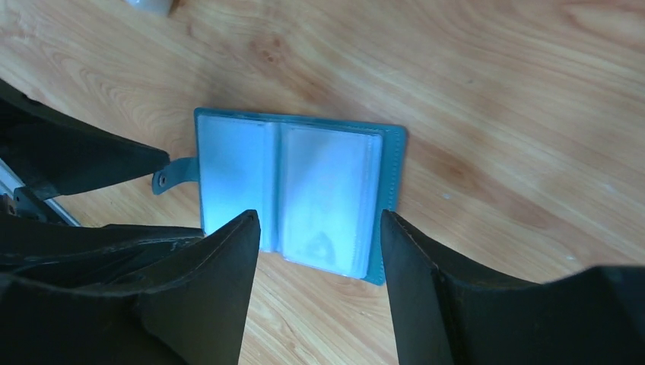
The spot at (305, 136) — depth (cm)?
~20.8 cm
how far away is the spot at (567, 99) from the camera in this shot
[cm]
~15.5 cm
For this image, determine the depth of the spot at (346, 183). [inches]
~8.0 in
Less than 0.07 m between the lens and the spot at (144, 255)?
no
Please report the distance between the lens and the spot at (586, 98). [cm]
~15.2 cm
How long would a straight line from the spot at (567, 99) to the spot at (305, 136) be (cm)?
~13.9 cm
